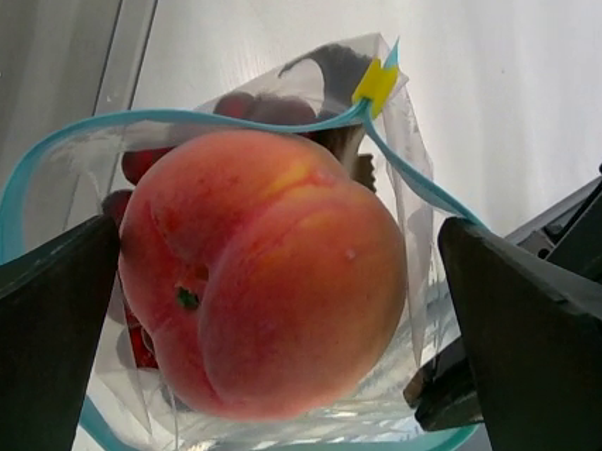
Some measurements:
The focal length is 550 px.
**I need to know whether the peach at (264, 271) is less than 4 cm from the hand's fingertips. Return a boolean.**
true

